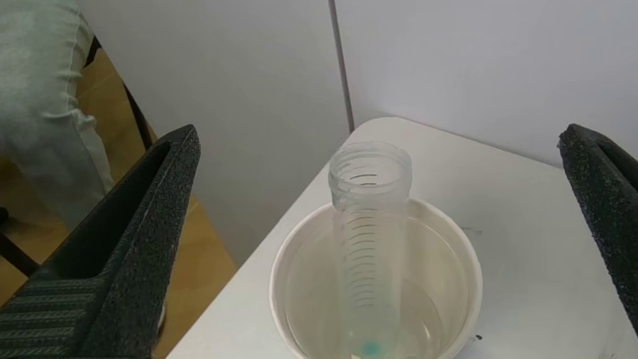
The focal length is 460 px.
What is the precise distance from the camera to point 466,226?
0.984ft

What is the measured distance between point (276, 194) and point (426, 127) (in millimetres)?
341

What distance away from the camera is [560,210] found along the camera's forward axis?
295mm

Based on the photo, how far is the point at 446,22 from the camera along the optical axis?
280 mm

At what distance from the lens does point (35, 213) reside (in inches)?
60.38

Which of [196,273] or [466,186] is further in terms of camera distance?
[196,273]

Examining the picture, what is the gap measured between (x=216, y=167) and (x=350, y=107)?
0.368m

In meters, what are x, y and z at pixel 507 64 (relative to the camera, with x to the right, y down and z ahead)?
(0.118, -0.072, 0.275)

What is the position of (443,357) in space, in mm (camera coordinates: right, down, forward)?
(41, 59, 153)

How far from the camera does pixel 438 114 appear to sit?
342 millimetres

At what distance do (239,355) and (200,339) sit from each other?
0.030 m

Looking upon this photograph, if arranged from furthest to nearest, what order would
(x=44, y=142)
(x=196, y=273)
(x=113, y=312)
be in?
(x=196, y=273) → (x=44, y=142) → (x=113, y=312)

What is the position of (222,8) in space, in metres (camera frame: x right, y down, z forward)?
(-0.088, -0.156, 0.413)

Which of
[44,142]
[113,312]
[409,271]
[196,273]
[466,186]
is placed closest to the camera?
[113,312]

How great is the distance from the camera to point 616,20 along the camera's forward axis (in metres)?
0.219

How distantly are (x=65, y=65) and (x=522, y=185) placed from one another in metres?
0.979

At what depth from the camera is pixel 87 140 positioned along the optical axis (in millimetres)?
965

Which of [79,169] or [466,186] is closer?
[466,186]

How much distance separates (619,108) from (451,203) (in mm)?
115

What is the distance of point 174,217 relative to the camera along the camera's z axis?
0.106 metres

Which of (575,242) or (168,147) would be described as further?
(575,242)

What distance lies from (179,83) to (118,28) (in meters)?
0.100

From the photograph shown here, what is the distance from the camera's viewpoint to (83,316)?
7.1 centimetres
